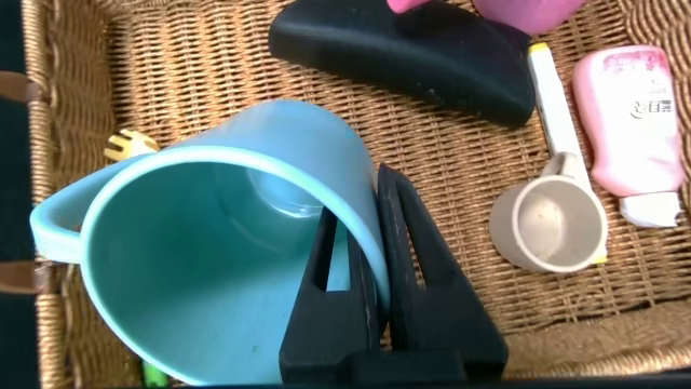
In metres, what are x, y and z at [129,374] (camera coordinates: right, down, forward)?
(-0.131, 0.114, 0.216)

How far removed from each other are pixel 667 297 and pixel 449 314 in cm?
25.1

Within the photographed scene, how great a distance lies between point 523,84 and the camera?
0.715ft

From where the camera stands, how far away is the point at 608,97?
21.7 cm

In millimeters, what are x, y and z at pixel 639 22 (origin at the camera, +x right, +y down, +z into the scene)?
(207, -118, 238)

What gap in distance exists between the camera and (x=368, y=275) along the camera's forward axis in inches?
3.30

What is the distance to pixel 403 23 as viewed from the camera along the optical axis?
0.219 metres

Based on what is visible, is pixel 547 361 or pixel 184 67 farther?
pixel 184 67

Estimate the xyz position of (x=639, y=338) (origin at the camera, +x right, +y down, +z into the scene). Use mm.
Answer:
(165, 80, 190)

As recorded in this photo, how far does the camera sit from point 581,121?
0.779ft

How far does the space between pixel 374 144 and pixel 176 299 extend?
0.546ft

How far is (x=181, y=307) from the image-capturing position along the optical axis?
12.4 cm

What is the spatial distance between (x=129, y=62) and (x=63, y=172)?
0.345 ft

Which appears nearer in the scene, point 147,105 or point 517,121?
point 517,121

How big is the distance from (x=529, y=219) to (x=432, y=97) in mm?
98

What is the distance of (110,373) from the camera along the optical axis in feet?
0.668

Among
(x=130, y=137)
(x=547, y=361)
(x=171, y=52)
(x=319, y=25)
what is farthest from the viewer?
(x=171, y=52)

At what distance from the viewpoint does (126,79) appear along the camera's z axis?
26.0 cm

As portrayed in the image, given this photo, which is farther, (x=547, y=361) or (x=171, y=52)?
(x=171, y=52)

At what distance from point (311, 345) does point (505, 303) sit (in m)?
0.204

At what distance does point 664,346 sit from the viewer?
176 millimetres

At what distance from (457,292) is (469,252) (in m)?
0.172

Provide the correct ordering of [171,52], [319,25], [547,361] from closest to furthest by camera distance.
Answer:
[547,361], [319,25], [171,52]
